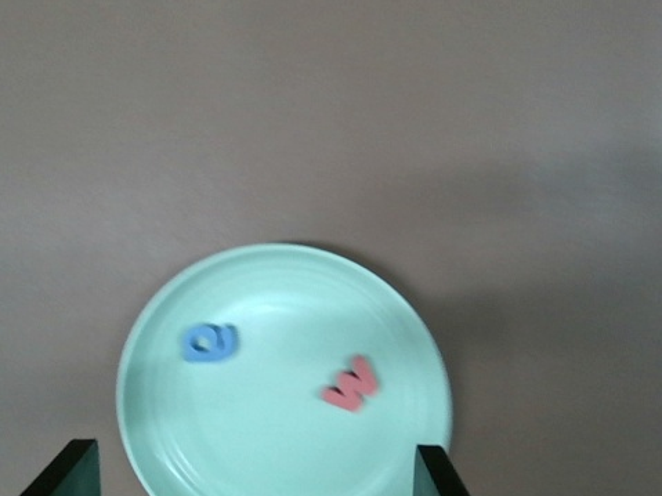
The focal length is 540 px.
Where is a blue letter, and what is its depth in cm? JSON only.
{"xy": [210, 341], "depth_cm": 33.8}
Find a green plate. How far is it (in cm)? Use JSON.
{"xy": [260, 485], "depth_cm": 34.7}
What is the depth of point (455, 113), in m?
0.320
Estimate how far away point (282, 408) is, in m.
0.341
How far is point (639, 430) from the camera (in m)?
0.326
